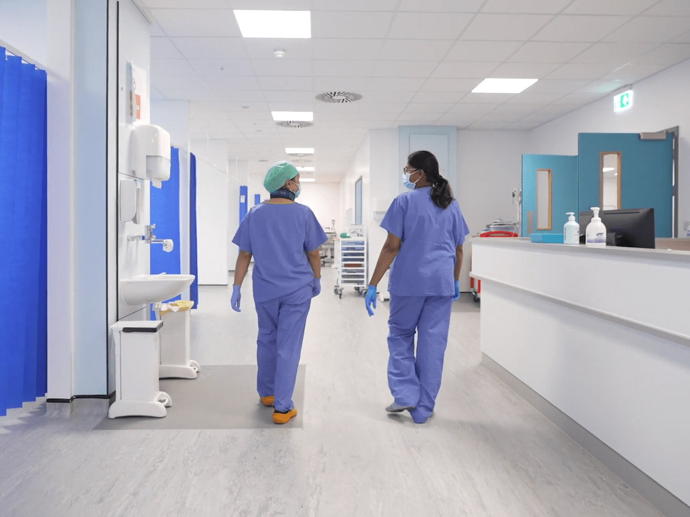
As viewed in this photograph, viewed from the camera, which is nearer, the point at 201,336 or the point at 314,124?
the point at 201,336

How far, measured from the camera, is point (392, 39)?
4.35 metres

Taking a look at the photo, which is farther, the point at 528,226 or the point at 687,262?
the point at 528,226

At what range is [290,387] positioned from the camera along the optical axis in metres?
2.86

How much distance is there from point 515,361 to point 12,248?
9.81ft

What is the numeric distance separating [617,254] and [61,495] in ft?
8.13

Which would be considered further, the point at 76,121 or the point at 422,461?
the point at 76,121

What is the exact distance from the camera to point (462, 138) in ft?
27.6

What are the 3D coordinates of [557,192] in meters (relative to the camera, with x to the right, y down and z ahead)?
(2.73, -0.85, 6.74)

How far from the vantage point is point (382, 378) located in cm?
374

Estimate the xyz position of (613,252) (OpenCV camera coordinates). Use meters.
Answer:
(1.15, -0.03, 2.26)

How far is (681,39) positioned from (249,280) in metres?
7.67

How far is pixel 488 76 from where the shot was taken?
540 cm

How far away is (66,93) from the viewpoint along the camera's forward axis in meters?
2.84

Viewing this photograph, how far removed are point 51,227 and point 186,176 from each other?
3.47 meters

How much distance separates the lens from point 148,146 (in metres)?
3.24

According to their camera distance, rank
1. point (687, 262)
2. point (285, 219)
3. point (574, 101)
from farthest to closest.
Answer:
1. point (574, 101)
2. point (285, 219)
3. point (687, 262)

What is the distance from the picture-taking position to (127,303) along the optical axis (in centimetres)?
317

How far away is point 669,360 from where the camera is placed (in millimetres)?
1932

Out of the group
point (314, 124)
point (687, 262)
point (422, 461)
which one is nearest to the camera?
point (687, 262)

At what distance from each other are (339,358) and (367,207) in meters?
4.50

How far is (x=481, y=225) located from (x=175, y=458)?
22.8 feet

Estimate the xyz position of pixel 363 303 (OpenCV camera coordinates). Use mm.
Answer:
(272, 659, 7538)
